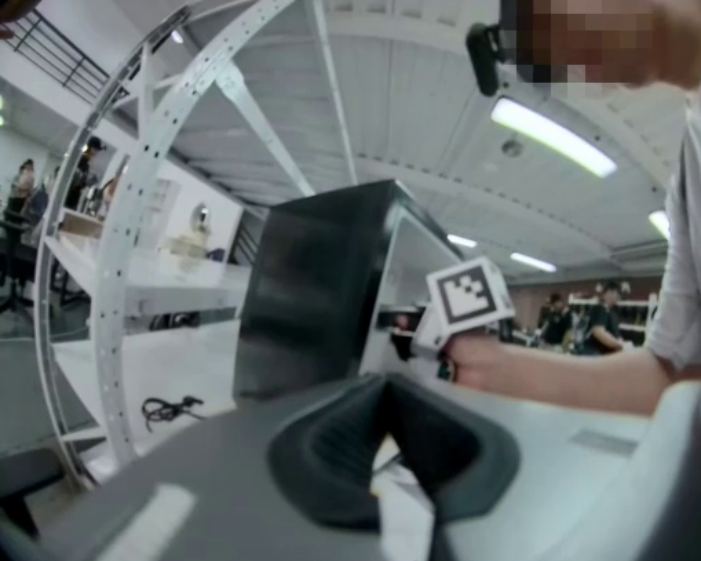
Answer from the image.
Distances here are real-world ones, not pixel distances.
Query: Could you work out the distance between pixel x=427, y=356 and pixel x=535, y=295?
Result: Roughly 5817 millimeters.
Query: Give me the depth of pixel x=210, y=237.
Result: It's 3411 millimeters away.
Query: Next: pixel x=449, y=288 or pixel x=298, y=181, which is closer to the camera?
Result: That's pixel x=449, y=288.
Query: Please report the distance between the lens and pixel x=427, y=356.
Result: I'd estimate 202 millimeters.
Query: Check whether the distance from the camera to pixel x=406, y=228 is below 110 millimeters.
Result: no
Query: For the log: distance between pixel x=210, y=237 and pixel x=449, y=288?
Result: That's roughly 4218 millimeters.
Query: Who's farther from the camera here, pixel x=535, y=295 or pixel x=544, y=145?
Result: It would be pixel x=535, y=295.
